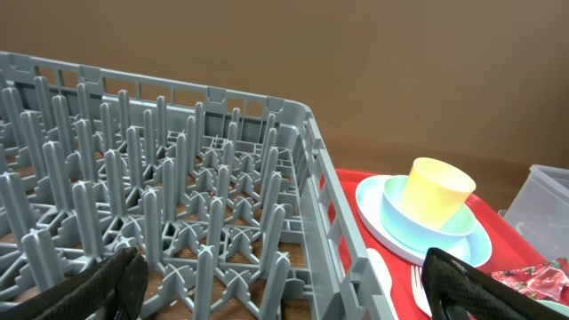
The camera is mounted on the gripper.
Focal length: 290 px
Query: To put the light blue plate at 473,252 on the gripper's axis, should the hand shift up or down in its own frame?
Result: Down.
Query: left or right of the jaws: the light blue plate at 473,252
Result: Right.
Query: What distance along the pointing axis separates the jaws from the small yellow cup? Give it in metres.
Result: Roughly 0.220 meters.
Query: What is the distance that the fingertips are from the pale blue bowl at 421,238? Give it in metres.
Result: Roughly 0.306 meters.
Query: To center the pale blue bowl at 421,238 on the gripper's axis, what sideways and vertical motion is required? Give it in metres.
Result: 0.165 meters to the right / 0.164 meters down.
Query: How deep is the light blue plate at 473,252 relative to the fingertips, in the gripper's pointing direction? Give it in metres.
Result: Roughly 0.210 meters.
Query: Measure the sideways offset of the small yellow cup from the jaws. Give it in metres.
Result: 0.183 meters to the right.
